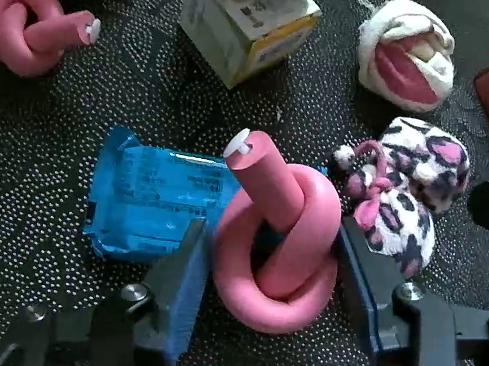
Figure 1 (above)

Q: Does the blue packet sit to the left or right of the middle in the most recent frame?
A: left
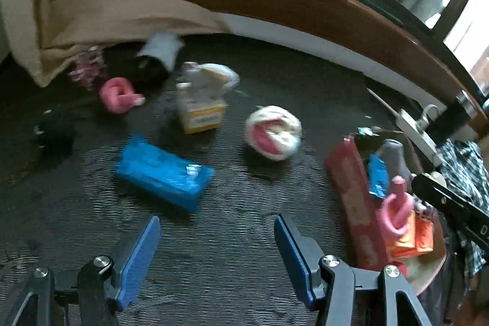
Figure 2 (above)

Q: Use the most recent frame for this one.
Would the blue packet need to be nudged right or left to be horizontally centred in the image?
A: right
